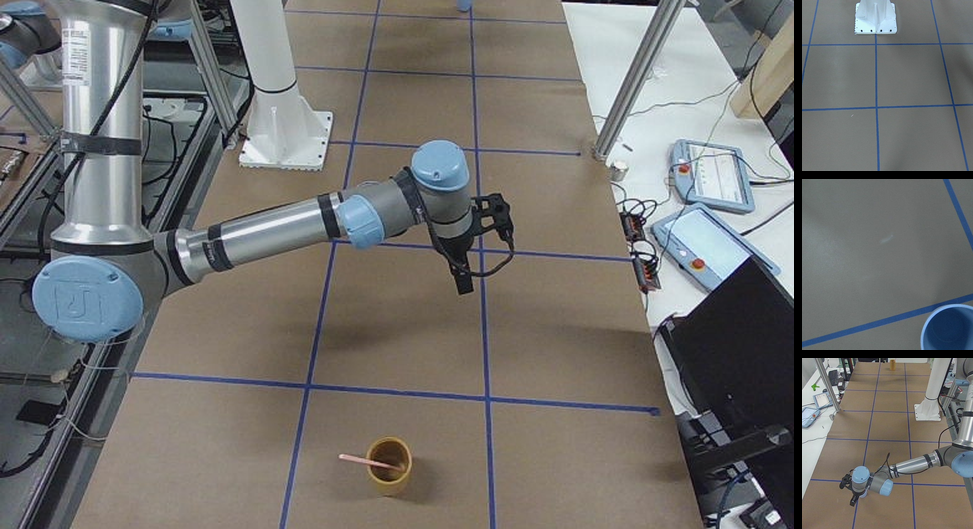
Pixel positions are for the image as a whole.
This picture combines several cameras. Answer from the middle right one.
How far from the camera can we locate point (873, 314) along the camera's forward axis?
0.290 m

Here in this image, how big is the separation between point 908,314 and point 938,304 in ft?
0.172

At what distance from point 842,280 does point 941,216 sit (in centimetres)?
21.5

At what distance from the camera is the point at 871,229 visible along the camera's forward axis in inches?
12.54

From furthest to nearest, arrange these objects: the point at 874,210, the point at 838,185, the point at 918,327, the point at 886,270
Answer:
1. the point at 838,185
2. the point at 874,210
3. the point at 886,270
4. the point at 918,327

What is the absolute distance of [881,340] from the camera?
0.915 ft

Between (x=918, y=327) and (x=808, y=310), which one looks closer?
(x=918, y=327)

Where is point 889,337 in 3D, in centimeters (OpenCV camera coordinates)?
(0.3, 12.2, 27.7)

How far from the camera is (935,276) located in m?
0.278

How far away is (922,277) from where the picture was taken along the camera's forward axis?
0.927ft

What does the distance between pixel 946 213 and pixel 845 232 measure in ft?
0.632

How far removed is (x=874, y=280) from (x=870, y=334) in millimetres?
93

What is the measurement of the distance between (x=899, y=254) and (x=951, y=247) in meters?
0.091

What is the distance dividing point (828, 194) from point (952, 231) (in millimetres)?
262

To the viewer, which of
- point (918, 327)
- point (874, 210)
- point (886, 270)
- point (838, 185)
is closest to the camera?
point (918, 327)

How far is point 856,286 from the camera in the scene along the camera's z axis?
30.6 cm

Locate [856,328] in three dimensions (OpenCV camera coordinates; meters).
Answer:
(-0.054, 0.112, 0.292)

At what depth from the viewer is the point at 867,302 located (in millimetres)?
296

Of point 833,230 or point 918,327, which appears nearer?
point 918,327

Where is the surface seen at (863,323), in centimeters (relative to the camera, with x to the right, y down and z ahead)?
(-4.2, 10.3, 29.1)

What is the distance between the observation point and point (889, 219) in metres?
0.314

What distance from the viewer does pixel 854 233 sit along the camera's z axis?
0.325m

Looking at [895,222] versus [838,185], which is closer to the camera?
[895,222]
